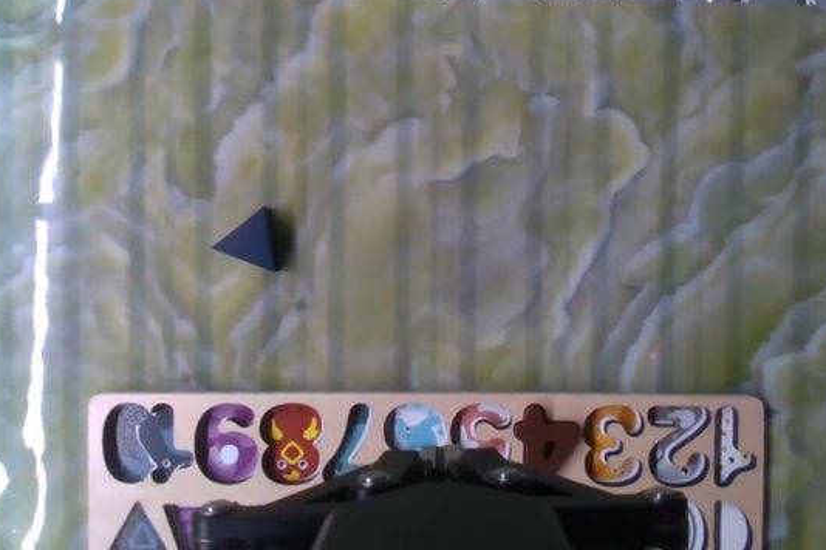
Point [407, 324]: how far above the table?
about 0.0 inches
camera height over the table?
about 16.7 inches
